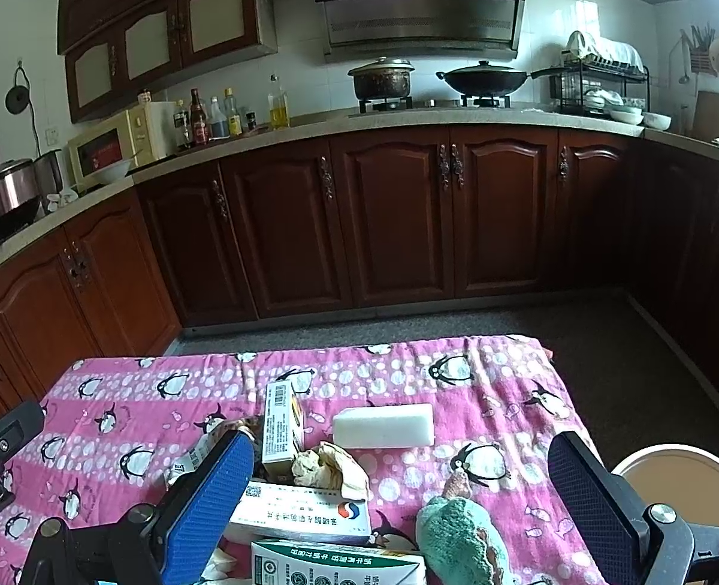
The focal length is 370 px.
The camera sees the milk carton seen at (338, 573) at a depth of 0.19 meters.
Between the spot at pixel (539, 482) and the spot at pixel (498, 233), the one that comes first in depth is the spot at pixel (539, 482).
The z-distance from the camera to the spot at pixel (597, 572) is 0.16 meters.
